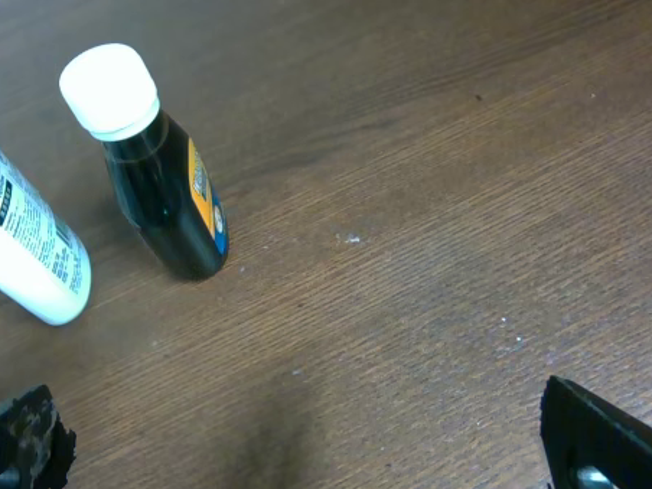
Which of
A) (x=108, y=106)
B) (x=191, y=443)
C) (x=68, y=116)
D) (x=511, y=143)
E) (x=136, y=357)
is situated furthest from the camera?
(x=68, y=116)

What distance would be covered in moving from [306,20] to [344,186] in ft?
0.552

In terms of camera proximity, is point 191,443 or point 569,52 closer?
point 191,443

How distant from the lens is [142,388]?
0.205 meters

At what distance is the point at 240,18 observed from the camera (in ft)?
1.200

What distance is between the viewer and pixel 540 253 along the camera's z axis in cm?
22.5

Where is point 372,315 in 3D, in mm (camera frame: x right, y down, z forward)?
(21, 32, 215)

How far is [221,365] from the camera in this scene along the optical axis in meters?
0.208

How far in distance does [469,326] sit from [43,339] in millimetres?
204

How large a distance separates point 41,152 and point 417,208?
0.253 m

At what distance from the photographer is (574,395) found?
0.085 m

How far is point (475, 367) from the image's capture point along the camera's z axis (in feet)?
0.652

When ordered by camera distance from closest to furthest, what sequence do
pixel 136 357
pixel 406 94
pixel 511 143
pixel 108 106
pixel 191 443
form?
pixel 108 106 → pixel 191 443 → pixel 136 357 → pixel 511 143 → pixel 406 94

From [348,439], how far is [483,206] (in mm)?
131

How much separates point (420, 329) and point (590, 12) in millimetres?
254

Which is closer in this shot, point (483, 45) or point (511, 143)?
point (511, 143)

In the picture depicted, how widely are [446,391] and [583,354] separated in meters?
0.057

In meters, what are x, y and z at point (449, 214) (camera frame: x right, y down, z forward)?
(0.061, -0.015, 0.241)

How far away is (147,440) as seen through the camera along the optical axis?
192 millimetres

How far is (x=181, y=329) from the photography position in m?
0.219

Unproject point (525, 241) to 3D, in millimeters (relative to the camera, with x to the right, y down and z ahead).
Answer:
(93, -1, 229)

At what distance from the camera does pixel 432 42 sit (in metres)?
0.320

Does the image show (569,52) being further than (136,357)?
Yes
